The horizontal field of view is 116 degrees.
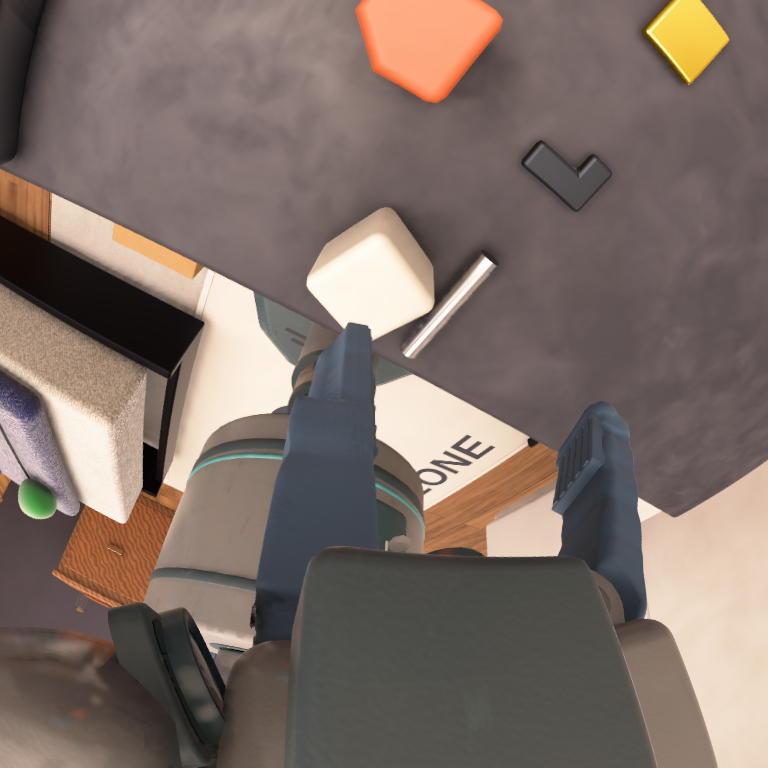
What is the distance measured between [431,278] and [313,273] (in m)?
0.063

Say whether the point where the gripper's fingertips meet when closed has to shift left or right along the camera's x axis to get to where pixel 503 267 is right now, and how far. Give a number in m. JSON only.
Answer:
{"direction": "right", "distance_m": 0.080}

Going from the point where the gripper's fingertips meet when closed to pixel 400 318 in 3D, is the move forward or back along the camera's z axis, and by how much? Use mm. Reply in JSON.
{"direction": "forward", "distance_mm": 39}

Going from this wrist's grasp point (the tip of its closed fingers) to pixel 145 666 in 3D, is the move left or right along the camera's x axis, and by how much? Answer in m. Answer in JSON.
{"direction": "left", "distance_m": 0.018}

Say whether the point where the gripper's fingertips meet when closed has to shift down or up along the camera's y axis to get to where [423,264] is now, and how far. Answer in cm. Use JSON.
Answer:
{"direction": "up", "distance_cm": 5.5}

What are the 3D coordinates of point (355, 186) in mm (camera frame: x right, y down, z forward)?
(-16, -108, 189)

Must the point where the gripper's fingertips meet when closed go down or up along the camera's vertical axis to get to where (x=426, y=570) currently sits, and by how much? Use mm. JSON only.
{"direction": "down", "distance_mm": 25}

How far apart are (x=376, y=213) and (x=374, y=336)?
2.62 inches

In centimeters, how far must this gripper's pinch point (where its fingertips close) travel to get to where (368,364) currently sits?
3.4

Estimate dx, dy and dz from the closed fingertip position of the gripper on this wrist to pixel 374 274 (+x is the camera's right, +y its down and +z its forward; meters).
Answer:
(0.004, -0.043, 0.023)

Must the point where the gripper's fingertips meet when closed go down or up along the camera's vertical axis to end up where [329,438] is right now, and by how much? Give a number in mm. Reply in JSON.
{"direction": "down", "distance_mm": 21}

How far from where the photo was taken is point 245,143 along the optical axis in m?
0.172

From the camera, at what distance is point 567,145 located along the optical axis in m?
0.157

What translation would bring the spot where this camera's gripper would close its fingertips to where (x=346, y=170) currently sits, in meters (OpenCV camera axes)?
(-0.012, -0.107, 0.032)

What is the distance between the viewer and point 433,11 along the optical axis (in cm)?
8.9

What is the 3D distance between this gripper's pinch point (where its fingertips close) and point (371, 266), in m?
0.050

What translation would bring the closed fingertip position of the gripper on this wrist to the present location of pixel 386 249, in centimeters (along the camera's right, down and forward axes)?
(0.9, -5.2, 1.4)

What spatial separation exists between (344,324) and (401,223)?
63mm

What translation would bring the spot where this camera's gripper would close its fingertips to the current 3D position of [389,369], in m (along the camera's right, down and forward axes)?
(0.022, -0.029, 0.847)

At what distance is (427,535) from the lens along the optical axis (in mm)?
2218
